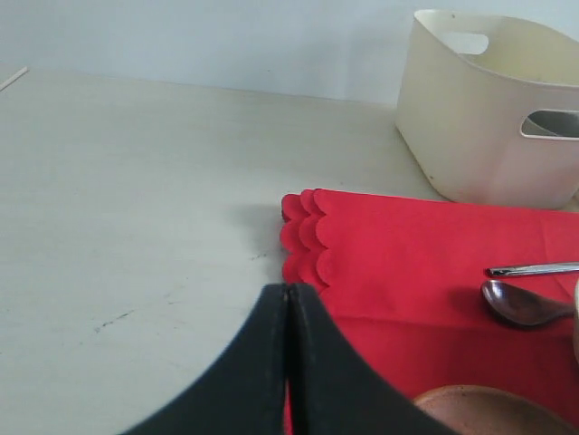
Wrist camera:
Measured from the camera, the point at x=313, y=382 is 7.2 cm away.
The straight-line distance between the point at x=351, y=329 and the point at x=211, y=205 is 18.9 cm.
The range from the camera to the point at x=36, y=78 is 63.9 cm.
From the camera's viewpoint, the closer of the point at x=351, y=329 and the point at x=211, y=205 is the point at x=351, y=329.
The camera's distance to the point at x=121, y=281 comes out to 34.8 cm.
The camera sees the point at x=262, y=309 at a depth of 9.9 cm.
The distance from the camera to the point at x=485, y=327 is 33.7 cm.
